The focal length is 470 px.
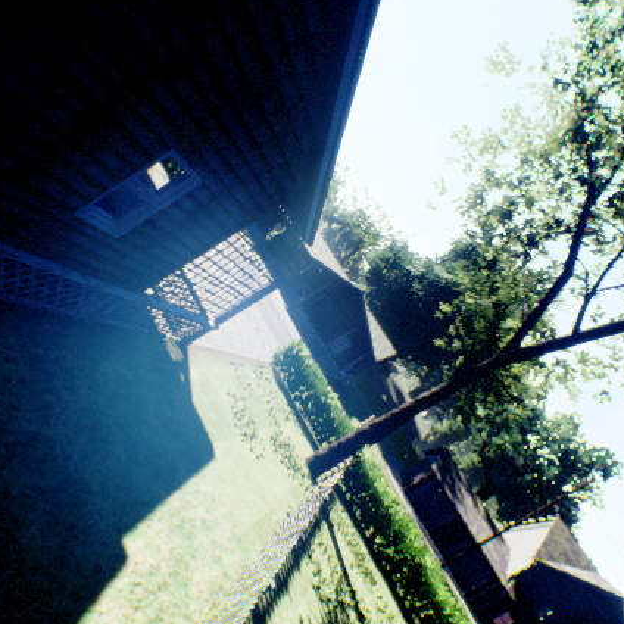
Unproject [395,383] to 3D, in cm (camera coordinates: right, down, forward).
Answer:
(1387, 1177, 8140)

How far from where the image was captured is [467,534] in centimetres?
4481

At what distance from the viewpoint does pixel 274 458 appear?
50.1 feet

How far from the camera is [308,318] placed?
44.7 meters

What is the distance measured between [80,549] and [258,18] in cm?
662

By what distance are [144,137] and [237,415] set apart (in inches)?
400

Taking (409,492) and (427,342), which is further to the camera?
(427,342)

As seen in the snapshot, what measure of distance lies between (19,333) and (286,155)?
16.3 ft

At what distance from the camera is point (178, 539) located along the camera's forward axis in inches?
317

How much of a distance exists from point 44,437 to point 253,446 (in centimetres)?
823

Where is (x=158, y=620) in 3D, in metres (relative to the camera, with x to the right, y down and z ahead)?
(-2.09, 4.13, 6.61)

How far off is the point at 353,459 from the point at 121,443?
50.1 ft

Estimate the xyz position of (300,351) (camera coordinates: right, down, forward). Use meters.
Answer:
(-0.56, 1.81, 22.75)

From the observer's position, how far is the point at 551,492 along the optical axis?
74864 millimetres

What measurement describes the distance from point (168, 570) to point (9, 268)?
5.43 meters

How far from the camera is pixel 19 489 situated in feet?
18.2

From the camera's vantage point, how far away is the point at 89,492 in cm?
662

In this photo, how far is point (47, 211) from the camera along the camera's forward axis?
5.71 metres

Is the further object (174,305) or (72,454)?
(174,305)

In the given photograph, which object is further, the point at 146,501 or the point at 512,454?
the point at 512,454

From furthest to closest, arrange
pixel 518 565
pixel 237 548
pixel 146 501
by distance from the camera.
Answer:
pixel 518 565, pixel 237 548, pixel 146 501

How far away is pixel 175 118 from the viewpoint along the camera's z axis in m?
5.48

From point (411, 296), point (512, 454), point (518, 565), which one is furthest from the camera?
point (512, 454)
